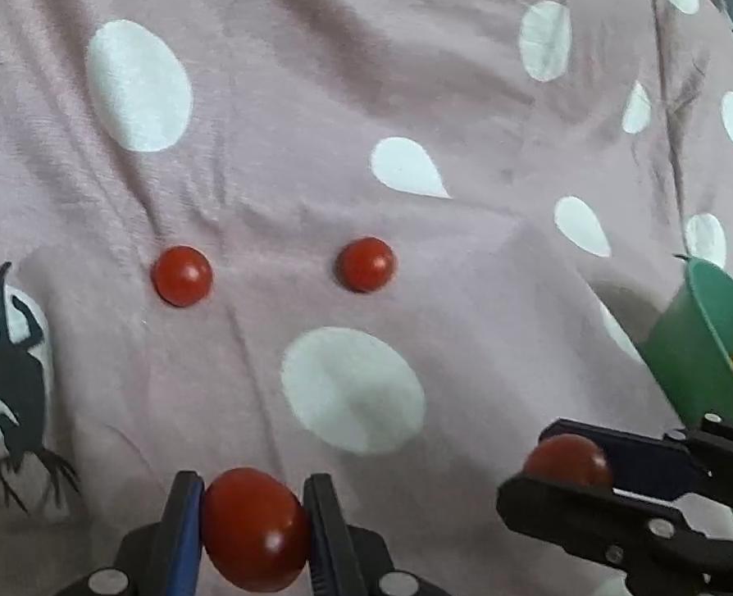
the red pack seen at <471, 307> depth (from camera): Not in frame
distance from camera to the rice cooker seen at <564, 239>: Not in the image
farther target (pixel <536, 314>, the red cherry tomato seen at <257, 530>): Pixel <536, 314>
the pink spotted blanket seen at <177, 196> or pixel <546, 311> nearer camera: The pink spotted blanket seen at <177, 196>
